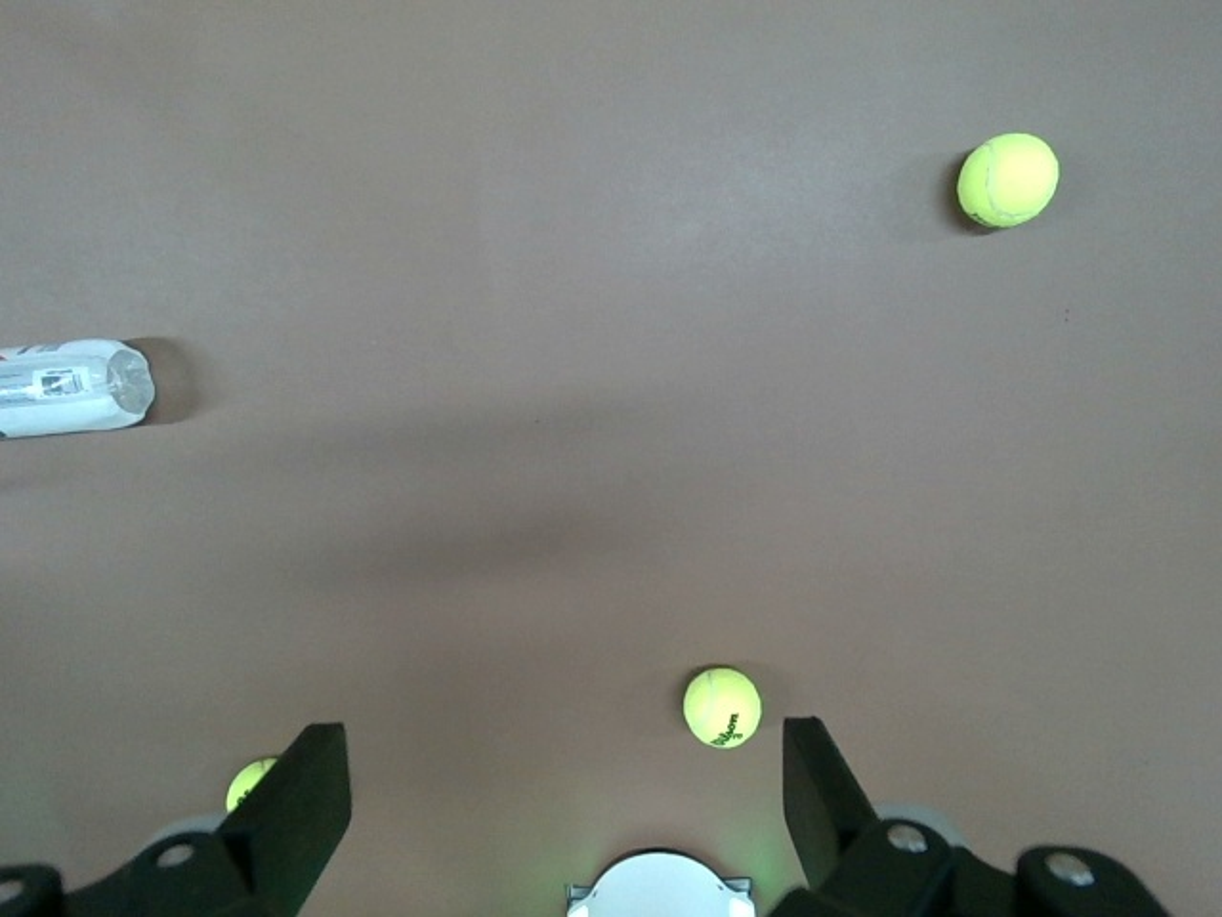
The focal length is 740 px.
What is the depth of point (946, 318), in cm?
60.9
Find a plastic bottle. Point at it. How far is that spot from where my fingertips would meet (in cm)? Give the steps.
Where the fingertips would meet: pixel (567, 730), depth: about 16.4 cm
Plastic bottle: pixel (73, 386), depth: about 57.9 cm
Forward = object depth - fingertip depth = 57.9 - 16.4 = 41.5 cm
Right of the fingertips: about -41.9 cm
Down from the fingertips: about -11.9 cm
Distance = sqrt(forward^2 + right^2 + down^2) = sqrt(41.5^2 + (-41.9)^2 + (-11.9)^2) = 60.2 cm
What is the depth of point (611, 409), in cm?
63.8
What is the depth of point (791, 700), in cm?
69.8
